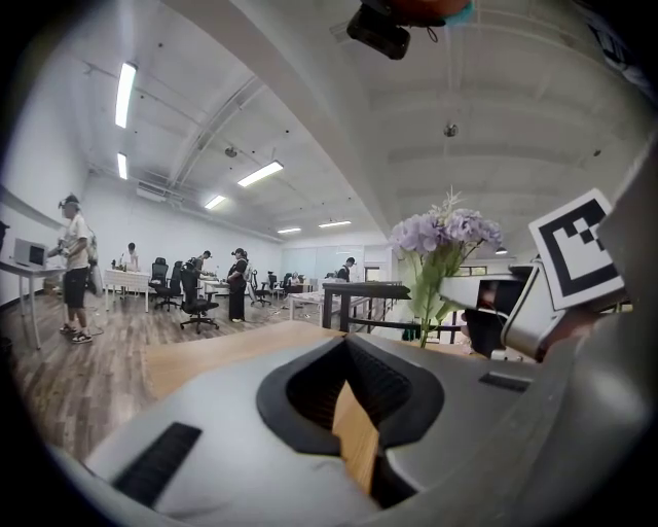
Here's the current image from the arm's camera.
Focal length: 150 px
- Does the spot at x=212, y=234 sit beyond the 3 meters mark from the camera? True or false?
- True.
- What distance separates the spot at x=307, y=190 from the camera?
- The depth is 4.01 meters.
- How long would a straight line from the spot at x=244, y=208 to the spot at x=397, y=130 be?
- ~5.04 meters
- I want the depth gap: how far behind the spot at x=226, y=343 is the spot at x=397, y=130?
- That's about 1.49 meters.
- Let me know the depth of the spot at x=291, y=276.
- The camera is 4.77 meters from the spot at x=291, y=276.
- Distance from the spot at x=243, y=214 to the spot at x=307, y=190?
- Somewhere around 2.60 meters.
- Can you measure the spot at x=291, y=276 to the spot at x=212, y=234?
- Close to 2.89 meters.
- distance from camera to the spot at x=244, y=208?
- Maybe 4.76 meters.
